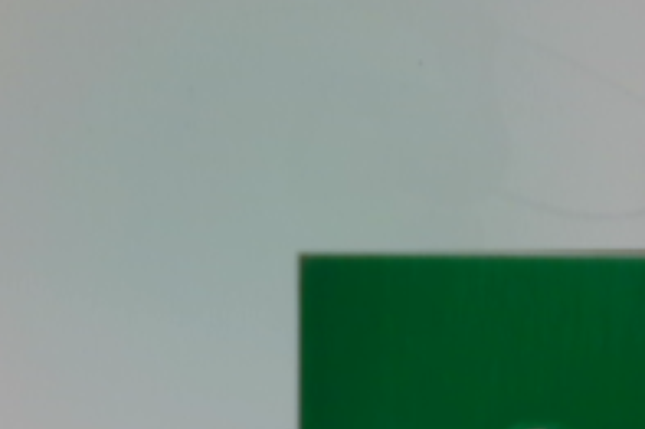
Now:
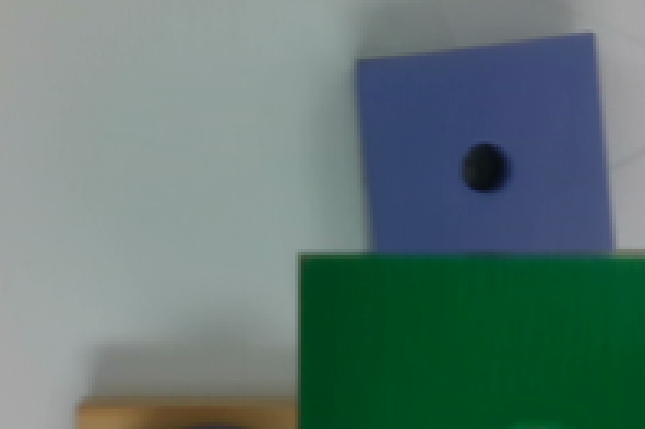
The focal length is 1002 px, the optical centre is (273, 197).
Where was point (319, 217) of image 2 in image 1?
out of view
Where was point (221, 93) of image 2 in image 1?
[574, 168]
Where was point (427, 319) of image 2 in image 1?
on the gripper
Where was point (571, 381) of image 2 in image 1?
on the gripper
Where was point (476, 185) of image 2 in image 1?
out of view
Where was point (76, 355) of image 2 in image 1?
hidden
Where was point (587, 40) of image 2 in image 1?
out of view
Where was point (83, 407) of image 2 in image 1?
out of view
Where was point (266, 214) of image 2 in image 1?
hidden
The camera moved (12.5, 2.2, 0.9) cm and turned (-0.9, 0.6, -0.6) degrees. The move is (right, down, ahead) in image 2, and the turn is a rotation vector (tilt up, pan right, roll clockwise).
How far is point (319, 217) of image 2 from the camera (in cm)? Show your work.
Match in image 1: out of view, so can't triangulate
Depth by eye ≈ 36.1 cm
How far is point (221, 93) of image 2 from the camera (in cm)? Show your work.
Match in image 1: (574, 168)
Lens distortion: small
Corrected for the turn = (574, 168) rotated by (0.9, -0.6, 0.6) degrees = (563, 155)
Parallax in x = 563 - 221 = 342 px
Pixels from centre = 563 - 273 = 290 px
Depth = (focal length · move right - pixels from centre · move ahead) / parallax = (1002 · 12.5 - 290 · 0.9) / 342 = (12525 - 261) / 342 = 12264 / 342 = 35.9 cm
